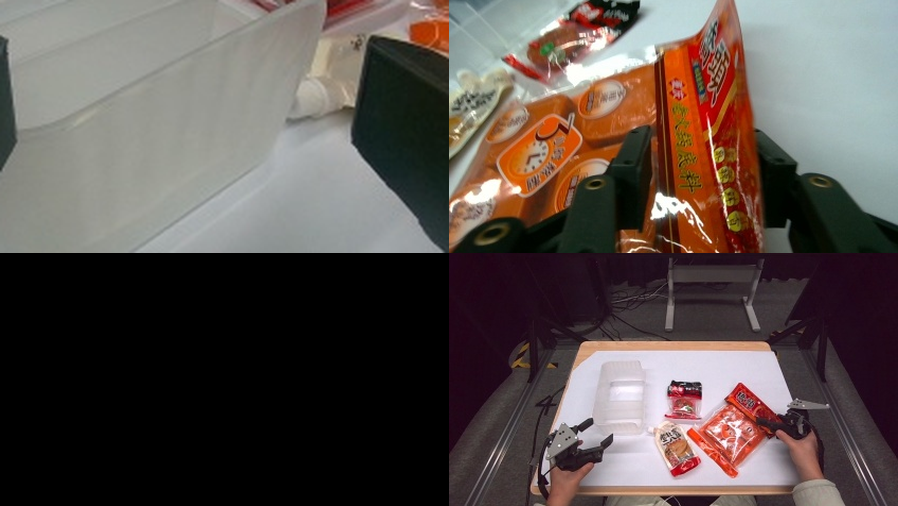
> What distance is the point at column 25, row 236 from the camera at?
Maybe 14 centimeters.
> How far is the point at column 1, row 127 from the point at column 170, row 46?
Around 14 centimeters.
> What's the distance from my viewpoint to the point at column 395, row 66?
10 centimeters or so.
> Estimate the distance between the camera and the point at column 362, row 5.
32 centimeters from the camera.
